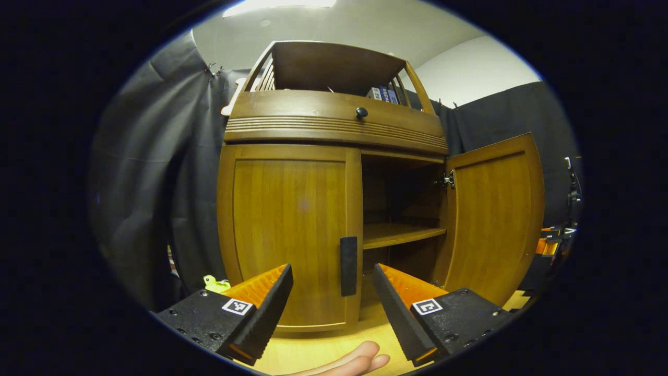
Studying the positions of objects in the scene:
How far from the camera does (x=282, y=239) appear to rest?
256 millimetres

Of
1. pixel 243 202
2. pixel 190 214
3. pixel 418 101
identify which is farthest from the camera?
pixel 418 101

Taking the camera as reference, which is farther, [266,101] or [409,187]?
[409,187]

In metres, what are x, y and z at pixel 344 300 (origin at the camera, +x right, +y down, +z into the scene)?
(0.023, 0.256, 0.274)

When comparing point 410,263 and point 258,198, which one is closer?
point 258,198

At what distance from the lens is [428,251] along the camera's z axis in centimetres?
43.1

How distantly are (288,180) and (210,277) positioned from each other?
42.6 centimetres

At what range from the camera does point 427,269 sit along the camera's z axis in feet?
1.374

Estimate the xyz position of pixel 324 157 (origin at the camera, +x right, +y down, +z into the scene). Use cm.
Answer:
(-1.4, -6.6, 28.4)

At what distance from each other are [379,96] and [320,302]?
2.556ft

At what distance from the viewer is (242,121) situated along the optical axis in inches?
10.08

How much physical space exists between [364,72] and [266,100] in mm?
536

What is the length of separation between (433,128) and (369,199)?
0.409m

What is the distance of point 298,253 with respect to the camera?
0.260 meters

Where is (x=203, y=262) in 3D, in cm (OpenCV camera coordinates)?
(-56.2, 35.5, 49.3)

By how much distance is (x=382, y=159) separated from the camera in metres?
0.361

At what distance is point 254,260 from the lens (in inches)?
9.52

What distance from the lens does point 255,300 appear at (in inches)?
2.97

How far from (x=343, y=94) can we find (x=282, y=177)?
250mm

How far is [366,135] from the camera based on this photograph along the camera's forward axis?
1.005 feet

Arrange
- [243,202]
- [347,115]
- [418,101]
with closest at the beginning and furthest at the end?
1. [243,202]
2. [347,115]
3. [418,101]

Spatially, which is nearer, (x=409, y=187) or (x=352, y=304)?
(x=352, y=304)

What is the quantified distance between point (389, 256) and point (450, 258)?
38.3cm
